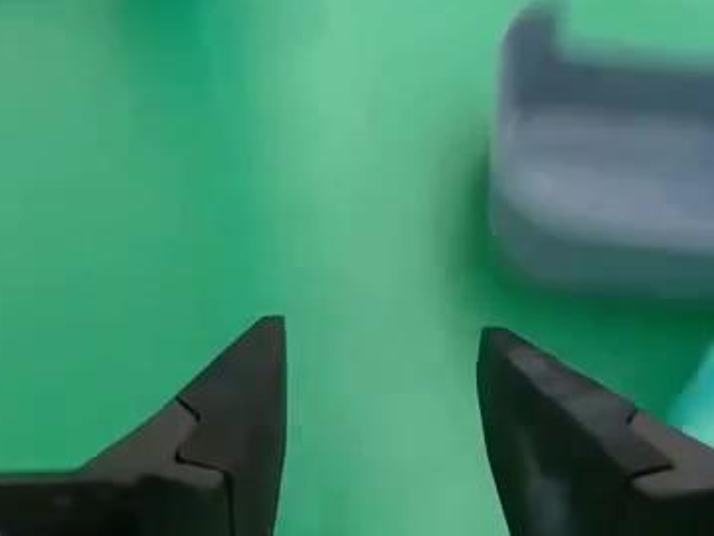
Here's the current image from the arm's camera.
### Give me the direct distance from the point at (335,42) to the point at (169,447). Give it in cm. Round it. Format: JSON
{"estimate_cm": 29}

### Work out whether the point at (169,447) or the point at (570,260) is the more distant one. Format: JSON
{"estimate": "point at (570,260)"}

### Depth estimate for the point at (210,40), please. Give it in cm. Round it. Format: JSON
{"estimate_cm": 32}

### How much distance separates the camera from the point at (91,416)? Give it in cm. Round it. Format: JSON
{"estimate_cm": 23}

### Distance from camera to the point at (521,279): does it exceed 50 centimeters? Format: JSON
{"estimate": false}

